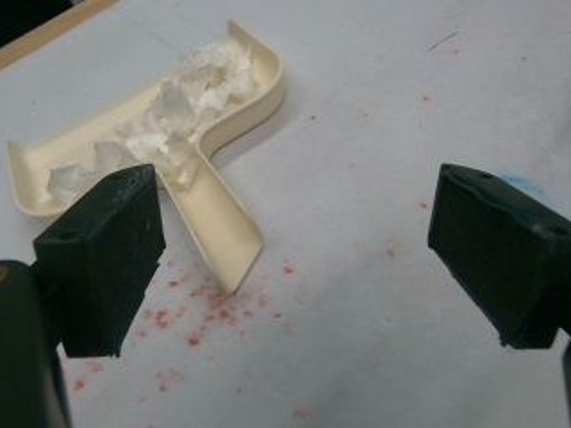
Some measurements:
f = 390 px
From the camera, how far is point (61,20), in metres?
0.405 m
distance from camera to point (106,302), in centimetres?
7.7 cm
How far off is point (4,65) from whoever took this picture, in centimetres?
37.5 cm
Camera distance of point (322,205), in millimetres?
191 mm
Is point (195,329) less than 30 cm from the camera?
yes
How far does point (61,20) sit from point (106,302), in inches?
17.6 in
